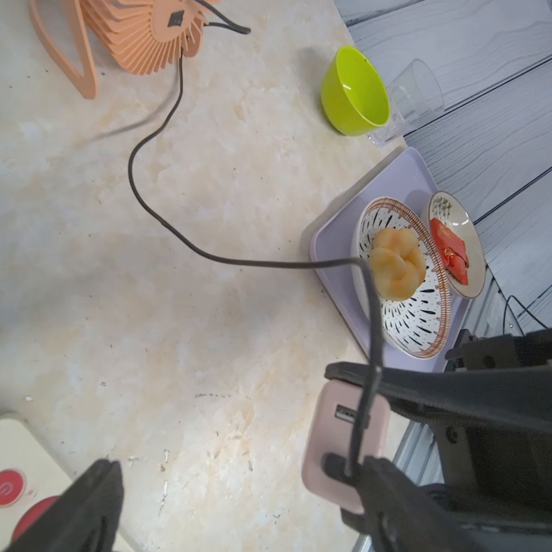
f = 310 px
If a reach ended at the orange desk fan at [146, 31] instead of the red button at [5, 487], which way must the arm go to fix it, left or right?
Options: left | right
left
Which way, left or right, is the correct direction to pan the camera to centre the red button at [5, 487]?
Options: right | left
left
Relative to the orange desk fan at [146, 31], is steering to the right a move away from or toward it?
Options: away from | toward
away from
